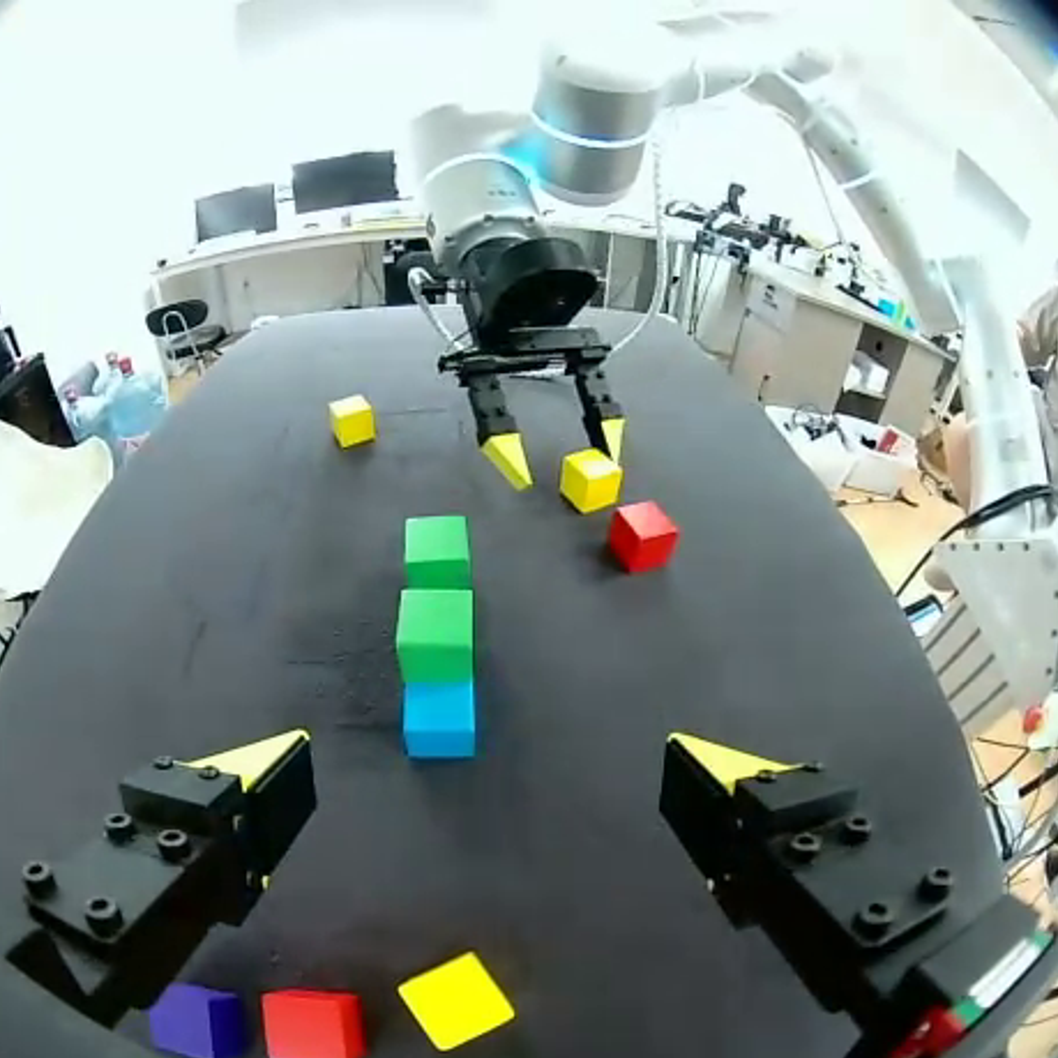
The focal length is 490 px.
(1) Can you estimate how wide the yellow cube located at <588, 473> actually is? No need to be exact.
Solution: 4 cm.
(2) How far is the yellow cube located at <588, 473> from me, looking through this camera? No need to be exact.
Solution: 32 cm.
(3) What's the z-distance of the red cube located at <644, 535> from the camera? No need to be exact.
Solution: 28 cm.
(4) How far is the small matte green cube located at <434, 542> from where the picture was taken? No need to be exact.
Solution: 23 cm.
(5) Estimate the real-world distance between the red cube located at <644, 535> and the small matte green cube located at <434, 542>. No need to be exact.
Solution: 13 cm.
